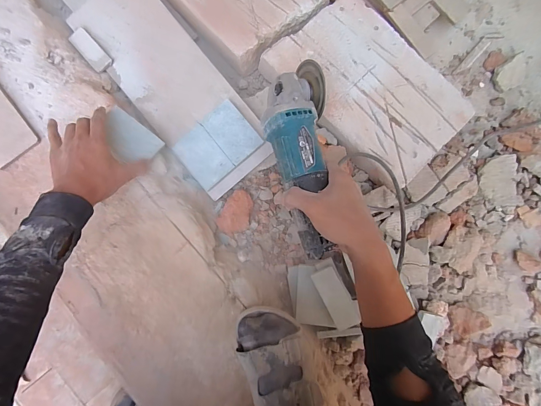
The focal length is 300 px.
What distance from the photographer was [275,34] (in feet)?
1.698

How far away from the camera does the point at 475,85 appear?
594 mm

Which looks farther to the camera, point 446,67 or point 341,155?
point 446,67

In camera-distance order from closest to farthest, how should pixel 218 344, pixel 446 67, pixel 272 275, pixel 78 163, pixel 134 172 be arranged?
pixel 78 163 → pixel 134 172 → pixel 218 344 → pixel 272 275 → pixel 446 67

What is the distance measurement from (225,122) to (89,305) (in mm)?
374

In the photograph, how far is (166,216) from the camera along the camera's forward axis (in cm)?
49.1

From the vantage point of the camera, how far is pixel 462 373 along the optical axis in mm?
542

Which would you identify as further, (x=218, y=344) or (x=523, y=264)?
(x=523, y=264)

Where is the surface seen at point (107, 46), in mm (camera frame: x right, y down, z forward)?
(-295, -283, 518)

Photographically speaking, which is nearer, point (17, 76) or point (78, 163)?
point (78, 163)

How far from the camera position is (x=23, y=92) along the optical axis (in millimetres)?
477

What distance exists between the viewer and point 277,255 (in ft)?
1.804

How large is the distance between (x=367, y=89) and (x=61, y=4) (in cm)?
59.4

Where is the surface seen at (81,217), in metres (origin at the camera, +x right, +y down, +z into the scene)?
(-0.234, 0.017, 0.358)

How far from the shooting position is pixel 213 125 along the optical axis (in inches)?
20.17

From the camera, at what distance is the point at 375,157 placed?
1.625 feet

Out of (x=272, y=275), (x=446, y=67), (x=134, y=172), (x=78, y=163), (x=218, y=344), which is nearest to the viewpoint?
(x=78, y=163)

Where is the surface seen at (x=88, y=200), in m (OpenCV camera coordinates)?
(-0.238, -0.004, 0.377)

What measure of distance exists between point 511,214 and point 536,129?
0.536 ft

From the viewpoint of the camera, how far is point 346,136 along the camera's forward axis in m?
0.511

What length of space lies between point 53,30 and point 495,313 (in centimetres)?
94.9

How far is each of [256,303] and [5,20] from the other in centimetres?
64.0

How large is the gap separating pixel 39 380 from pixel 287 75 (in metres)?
0.797
